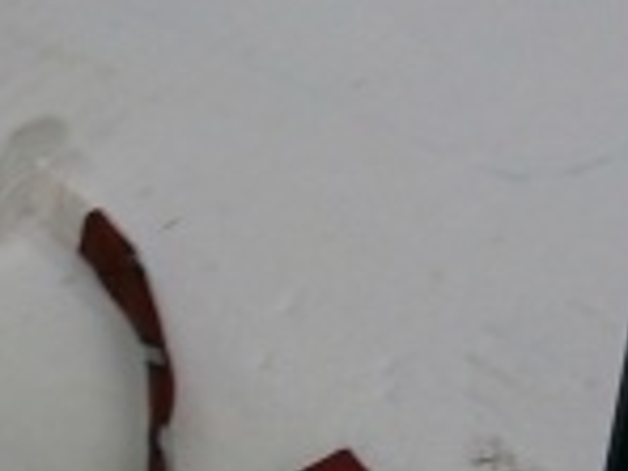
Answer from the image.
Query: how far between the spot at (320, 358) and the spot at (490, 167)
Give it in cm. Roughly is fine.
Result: 9
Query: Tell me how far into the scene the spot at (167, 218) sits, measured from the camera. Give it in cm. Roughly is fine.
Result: 25
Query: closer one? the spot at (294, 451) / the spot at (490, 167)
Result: spot at (294, 451)
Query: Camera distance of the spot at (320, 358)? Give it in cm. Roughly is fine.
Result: 22
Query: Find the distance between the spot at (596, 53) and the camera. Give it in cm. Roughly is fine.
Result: 33
